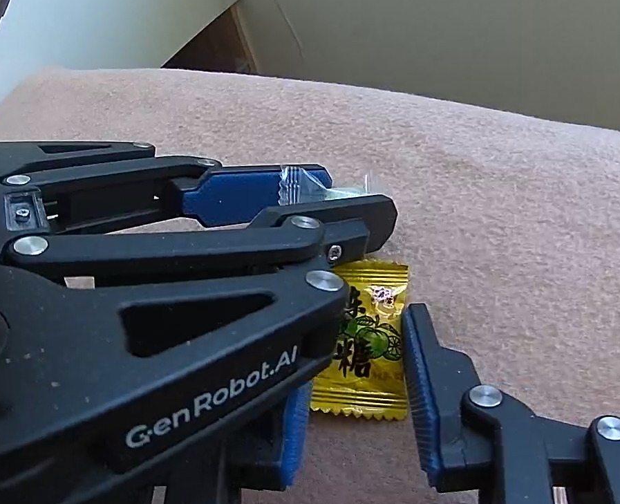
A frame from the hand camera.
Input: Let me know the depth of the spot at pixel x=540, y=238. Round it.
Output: 5 in
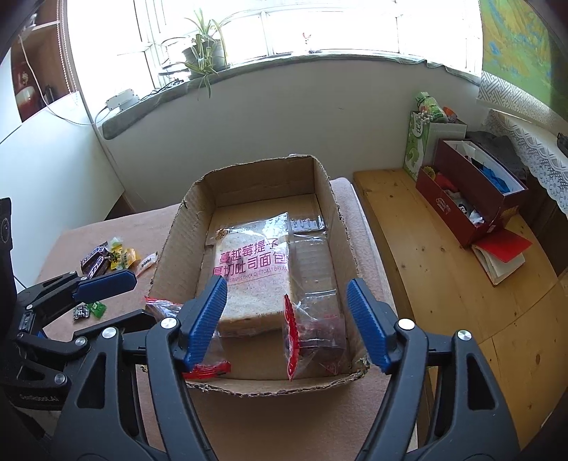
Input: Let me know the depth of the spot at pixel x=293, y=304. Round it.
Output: 6 in
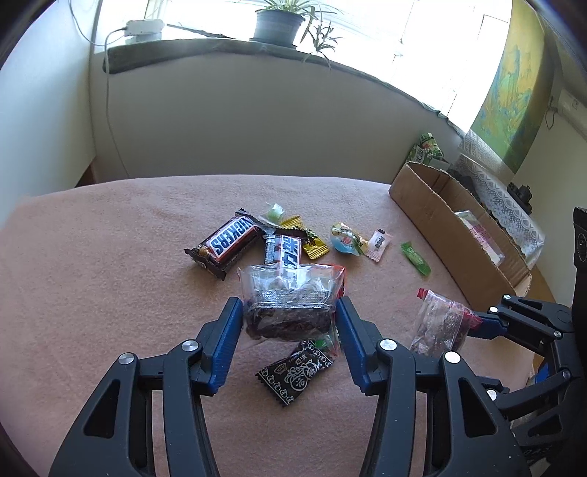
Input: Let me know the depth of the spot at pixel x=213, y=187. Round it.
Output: 10 in
